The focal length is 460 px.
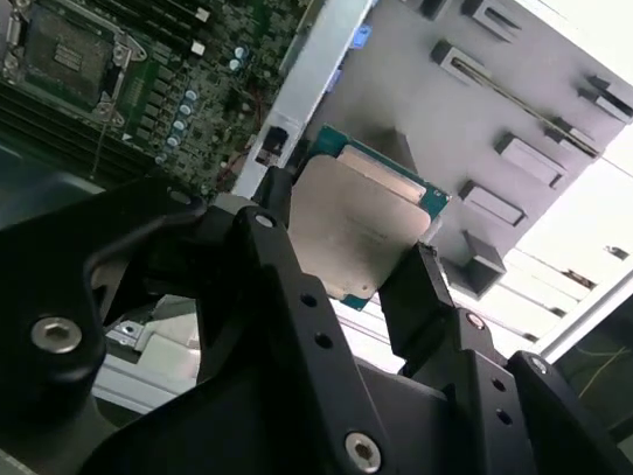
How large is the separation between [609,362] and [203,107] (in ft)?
5.51

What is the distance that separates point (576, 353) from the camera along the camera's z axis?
1.53 meters

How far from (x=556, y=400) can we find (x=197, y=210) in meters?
0.09

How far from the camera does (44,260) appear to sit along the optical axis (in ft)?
0.23

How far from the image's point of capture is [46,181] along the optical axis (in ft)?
1.22

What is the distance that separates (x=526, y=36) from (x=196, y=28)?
23.3 cm

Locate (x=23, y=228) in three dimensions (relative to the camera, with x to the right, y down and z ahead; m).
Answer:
(-0.048, -0.002, 0.075)

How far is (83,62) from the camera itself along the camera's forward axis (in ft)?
1.12

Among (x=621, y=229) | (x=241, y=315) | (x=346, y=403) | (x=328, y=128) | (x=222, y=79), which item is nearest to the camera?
(x=346, y=403)

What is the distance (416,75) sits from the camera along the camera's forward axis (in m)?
0.35

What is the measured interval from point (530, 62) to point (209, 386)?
1.169 feet

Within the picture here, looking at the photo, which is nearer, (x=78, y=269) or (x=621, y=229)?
(x=78, y=269)

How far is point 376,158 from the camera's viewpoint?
0.445ft

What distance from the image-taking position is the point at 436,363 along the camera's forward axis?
0.360ft

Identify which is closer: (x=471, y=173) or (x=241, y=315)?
(x=241, y=315)

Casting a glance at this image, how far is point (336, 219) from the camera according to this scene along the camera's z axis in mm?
141

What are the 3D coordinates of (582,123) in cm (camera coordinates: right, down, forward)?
(20.8, -8.9, 36.1)

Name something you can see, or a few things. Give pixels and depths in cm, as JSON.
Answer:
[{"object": "open black socket", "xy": [65, 55], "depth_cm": 33.9}, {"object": "cpu", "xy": [354, 223], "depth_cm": 14.1}]
